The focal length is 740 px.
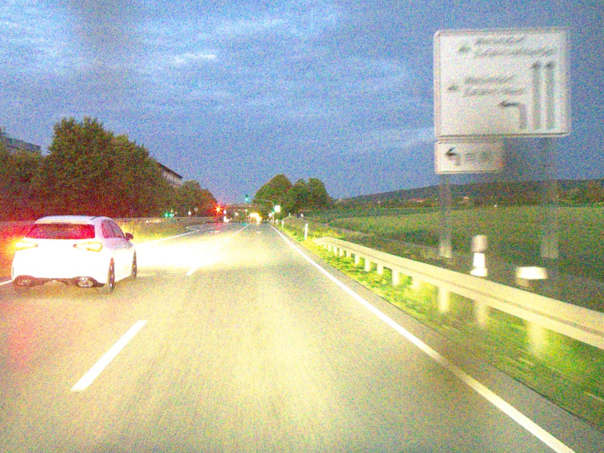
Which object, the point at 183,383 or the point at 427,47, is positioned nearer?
the point at 183,383

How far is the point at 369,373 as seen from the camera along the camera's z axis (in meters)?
7.21

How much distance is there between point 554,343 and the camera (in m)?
8.25

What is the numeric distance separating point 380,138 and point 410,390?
882cm

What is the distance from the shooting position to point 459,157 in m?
14.6

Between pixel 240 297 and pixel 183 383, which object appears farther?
pixel 240 297

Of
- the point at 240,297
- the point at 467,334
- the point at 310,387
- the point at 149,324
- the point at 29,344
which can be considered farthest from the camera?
the point at 240,297

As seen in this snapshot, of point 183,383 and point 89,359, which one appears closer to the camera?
point 183,383

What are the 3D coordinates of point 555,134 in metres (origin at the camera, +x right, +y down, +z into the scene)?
(4.89, -1.69, 14.48)

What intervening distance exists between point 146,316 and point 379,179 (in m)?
5.95

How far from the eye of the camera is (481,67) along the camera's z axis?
14.5 metres

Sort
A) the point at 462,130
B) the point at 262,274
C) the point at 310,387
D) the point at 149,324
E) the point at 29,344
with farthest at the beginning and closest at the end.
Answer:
the point at 262,274
the point at 462,130
the point at 149,324
the point at 29,344
the point at 310,387

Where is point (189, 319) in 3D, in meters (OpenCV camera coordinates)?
(-1.64, 1.28, 10.64)

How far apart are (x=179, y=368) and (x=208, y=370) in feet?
0.96

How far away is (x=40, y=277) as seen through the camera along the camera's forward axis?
38.8ft

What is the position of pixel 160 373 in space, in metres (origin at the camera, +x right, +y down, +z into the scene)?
(-1.36, 1.35, 7.03)

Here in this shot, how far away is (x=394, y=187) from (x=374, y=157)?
698 millimetres

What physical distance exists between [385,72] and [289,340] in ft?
23.9

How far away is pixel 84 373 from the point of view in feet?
22.8

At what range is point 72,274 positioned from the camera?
39.1 ft

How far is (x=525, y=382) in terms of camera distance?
6988 millimetres

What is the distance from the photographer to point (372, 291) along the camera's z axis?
49.5 feet

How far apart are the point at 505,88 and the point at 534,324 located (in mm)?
7114
